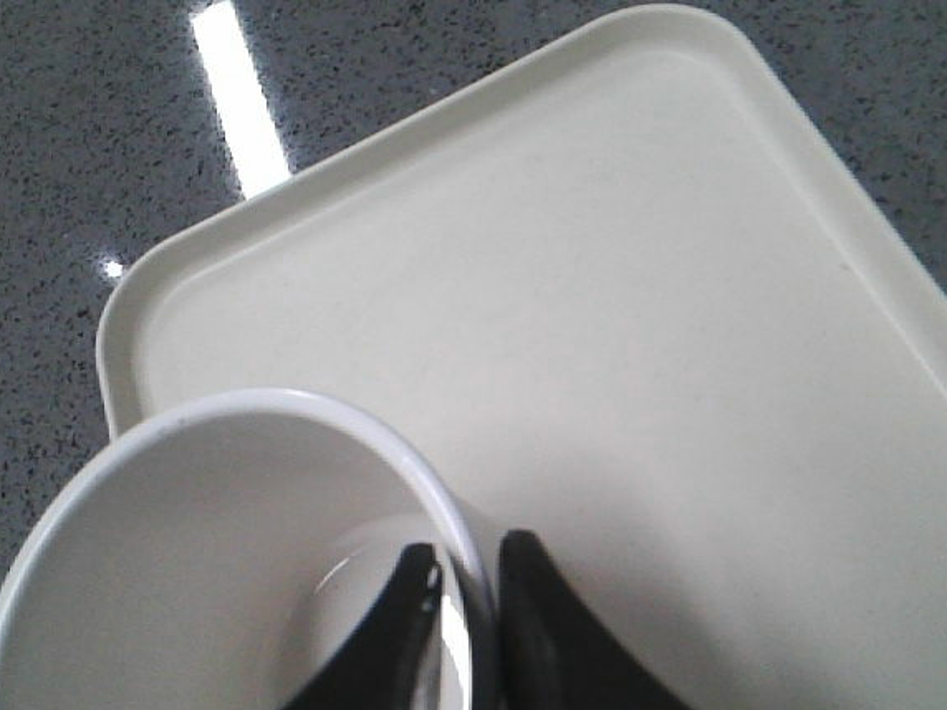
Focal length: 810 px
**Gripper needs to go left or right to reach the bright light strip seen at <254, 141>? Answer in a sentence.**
To bring the tool in line with the bright light strip seen at <254, 141>, nudge it left.

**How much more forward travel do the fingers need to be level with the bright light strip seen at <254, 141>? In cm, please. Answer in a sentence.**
Projected onto the approach axis, the distance from the fingertips to the bright light strip seen at <254, 141> comes to 20.6 centimeters.

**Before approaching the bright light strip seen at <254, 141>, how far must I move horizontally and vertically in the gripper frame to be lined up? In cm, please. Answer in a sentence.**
The in-plane displacement from the gripper axis to the bright light strip seen at <254, 141> amounts to 8.0 centimeters left and 4.7 centimeters up.

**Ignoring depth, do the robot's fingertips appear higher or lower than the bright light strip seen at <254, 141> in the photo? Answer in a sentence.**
In the photo, the robot's fingertips appear lower than the bright light strip seen at <254, 141>.

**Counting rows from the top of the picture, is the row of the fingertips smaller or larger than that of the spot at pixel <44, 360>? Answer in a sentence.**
The row number is larger for the fingertips.

